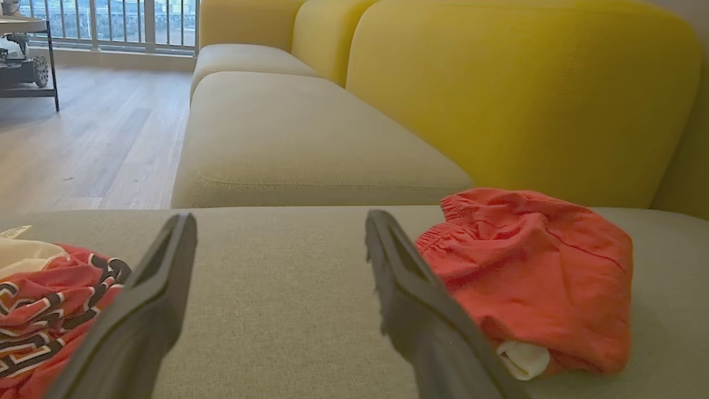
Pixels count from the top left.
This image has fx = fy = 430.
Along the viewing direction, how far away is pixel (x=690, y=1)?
Close to 862 millimeters.
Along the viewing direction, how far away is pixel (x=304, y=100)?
Close to 1218 millimeters.
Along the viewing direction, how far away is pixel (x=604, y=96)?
Close to 785 millimeters.
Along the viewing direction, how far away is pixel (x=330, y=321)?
Close to 340 millimeters.
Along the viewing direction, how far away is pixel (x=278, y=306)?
Close to 347 millimeters.
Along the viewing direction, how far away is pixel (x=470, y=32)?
Close to 987 millimeters.
